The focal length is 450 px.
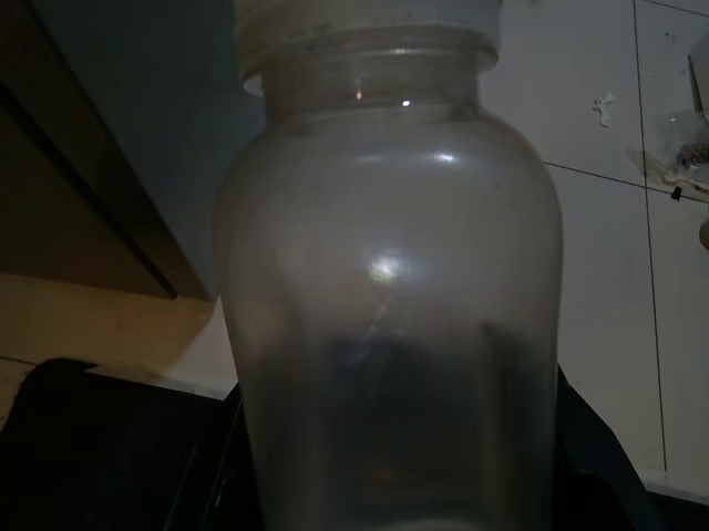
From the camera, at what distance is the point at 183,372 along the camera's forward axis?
0.65 m

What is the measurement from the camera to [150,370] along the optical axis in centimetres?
64.4

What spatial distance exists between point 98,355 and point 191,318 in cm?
13.8

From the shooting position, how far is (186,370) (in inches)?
25.54

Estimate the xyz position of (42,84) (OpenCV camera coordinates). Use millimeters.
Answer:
(-166, -93, 238)

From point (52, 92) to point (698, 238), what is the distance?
1022 mm

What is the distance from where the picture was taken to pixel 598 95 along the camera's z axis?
0.95 meters

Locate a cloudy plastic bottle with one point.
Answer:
(388, 276)

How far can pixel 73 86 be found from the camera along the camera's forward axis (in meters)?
0.24

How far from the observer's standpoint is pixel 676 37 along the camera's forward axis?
104.6 centimetres

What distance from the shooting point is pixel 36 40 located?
0.21 meters

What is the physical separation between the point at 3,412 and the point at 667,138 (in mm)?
1254

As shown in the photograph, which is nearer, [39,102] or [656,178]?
[39,102]

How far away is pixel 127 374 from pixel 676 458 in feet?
2.77

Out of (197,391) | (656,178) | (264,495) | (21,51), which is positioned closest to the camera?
(264,495)

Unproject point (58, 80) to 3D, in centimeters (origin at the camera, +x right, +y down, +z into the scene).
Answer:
(-15.7, -9.5, 23.6)

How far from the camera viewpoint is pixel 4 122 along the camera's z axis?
0.27 metres

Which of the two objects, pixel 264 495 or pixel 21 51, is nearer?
pixel 264 495
